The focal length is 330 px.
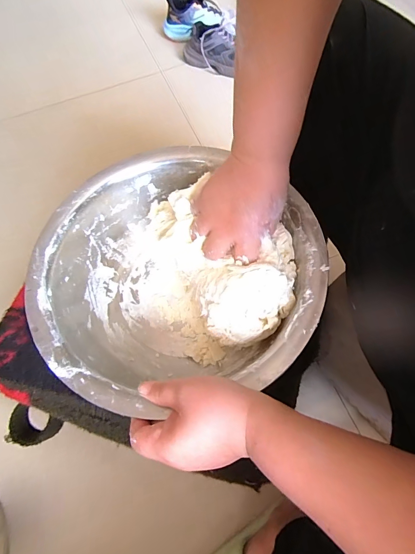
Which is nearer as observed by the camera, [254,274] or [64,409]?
[254,274]

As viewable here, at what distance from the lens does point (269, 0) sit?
0.24 m

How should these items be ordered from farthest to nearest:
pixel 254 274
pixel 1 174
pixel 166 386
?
pixel 1 174 → pixel 254 274 → pixel 166 386

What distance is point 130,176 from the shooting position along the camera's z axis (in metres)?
0.41

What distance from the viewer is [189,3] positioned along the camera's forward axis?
1032 millimetres

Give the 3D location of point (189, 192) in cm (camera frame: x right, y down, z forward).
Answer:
(-1.9, -9.1, 35.5)

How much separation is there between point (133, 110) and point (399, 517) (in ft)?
3.84

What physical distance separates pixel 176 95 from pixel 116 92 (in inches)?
7.46

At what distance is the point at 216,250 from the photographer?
32.2cm

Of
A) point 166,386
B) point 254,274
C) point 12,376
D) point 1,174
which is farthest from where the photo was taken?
point 1,174

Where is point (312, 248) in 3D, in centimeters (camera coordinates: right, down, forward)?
(10.7, -2.9, 33.5)

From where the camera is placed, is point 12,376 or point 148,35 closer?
point 12,376

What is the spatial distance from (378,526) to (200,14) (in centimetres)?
131.6

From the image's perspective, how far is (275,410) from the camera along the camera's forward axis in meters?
0.24

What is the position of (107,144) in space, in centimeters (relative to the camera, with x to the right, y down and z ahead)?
(-32.6, -43.3, 107.1)

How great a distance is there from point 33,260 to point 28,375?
14.8 cm

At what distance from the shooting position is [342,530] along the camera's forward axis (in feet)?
0.60

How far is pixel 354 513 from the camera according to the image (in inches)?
7.04

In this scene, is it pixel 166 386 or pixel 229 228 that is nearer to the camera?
pixel 166 386

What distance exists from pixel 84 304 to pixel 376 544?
0.35 meters

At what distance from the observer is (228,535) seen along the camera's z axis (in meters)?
0.54

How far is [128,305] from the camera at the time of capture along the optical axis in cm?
43.1

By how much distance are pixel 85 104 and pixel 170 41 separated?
39.4 cm
